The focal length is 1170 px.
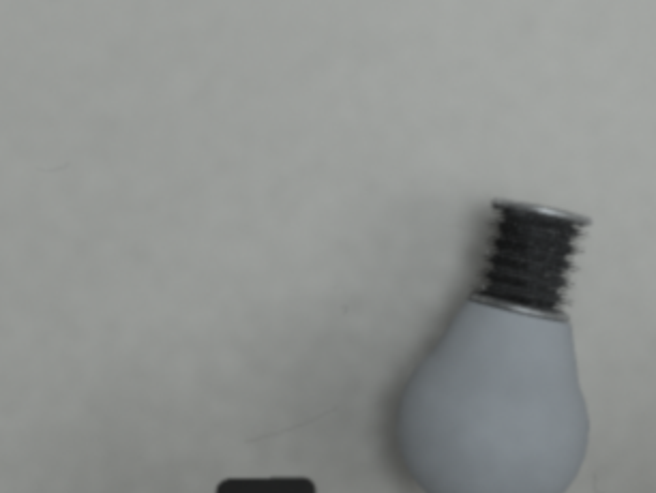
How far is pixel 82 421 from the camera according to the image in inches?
8.15

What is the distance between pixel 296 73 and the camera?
20.5cm

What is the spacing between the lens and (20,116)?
0.206m

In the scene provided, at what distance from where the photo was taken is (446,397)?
18.0 cm

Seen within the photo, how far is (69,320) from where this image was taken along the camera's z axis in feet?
0.678

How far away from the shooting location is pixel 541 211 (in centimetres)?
18.3

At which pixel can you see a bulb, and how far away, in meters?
[502, 380], 0.179 meters
